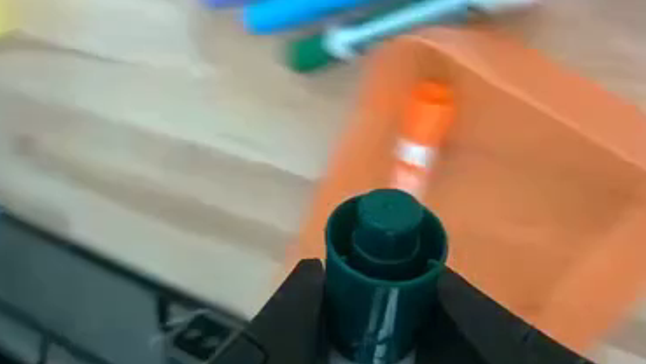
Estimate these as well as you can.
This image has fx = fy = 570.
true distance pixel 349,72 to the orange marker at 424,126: 5.1 cm
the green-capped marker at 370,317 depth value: 8.4 cm
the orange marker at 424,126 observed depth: 27.1 cm
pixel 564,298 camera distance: 28.5 cm
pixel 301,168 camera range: 33.9 cm
